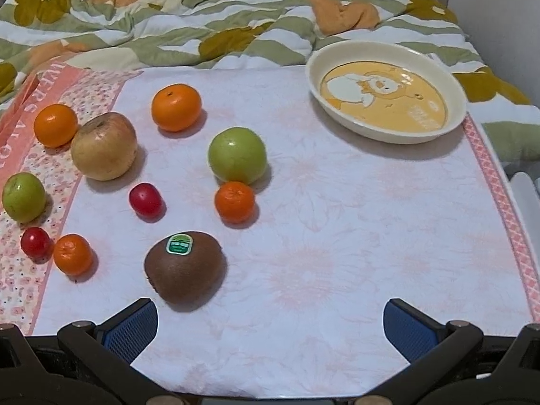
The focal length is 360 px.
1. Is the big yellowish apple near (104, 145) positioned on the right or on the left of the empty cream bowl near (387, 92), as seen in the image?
left
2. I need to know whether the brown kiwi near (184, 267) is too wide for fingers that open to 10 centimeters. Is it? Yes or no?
no
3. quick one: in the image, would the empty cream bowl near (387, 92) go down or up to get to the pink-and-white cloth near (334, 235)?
down
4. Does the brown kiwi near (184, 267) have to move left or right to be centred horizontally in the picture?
right
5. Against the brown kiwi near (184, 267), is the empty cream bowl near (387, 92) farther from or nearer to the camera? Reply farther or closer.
farther
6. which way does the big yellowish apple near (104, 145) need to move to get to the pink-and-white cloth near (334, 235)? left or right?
right
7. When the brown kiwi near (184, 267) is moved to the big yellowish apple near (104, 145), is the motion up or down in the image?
up
